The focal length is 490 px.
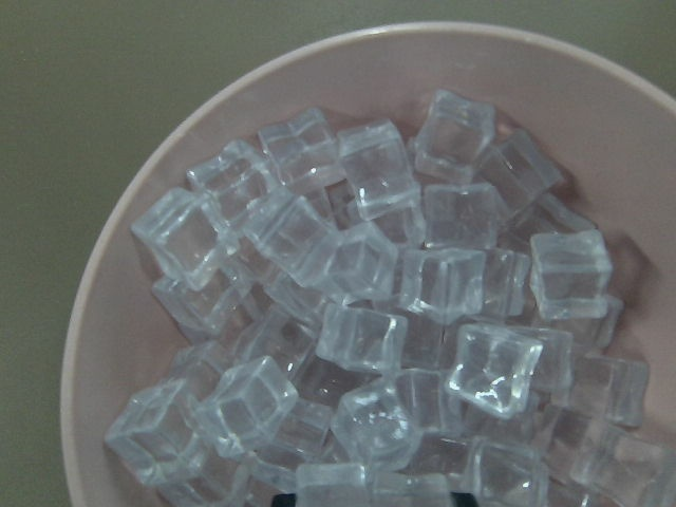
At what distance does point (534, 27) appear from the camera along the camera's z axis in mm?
254

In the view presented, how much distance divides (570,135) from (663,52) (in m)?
0.129

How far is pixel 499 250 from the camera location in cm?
17.3

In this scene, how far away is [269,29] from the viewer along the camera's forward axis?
0.899 ft

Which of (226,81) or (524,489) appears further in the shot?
(226,81)

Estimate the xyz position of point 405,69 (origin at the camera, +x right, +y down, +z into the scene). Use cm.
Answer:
(2.2, -6.2, 16.2)

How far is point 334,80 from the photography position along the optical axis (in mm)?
163

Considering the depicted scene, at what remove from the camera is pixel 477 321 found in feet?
0.561

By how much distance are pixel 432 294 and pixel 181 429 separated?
9.1 centimetres

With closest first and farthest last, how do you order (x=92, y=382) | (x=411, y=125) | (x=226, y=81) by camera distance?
(x=92, y=382), (x=411, y=125), (x=226, y=81)

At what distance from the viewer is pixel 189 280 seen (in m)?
0.159

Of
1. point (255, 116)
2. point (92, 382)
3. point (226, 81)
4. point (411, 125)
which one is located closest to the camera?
point (92, 382)

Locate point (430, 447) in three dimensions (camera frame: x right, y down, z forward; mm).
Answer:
(31, 64, 165)

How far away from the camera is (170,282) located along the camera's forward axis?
16.2 centimetres

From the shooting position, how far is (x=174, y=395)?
0.150m

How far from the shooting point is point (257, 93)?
0.155 m

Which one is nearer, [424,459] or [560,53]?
[560,53]

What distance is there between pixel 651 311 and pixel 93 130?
11.04 inches

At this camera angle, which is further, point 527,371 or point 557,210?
point 557,210

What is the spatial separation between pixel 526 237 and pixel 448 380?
6.1cm

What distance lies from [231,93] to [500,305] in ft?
0.373

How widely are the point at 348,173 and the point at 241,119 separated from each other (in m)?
0.039

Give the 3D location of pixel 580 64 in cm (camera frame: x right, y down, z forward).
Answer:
(7.1, -5.6, 14.3)
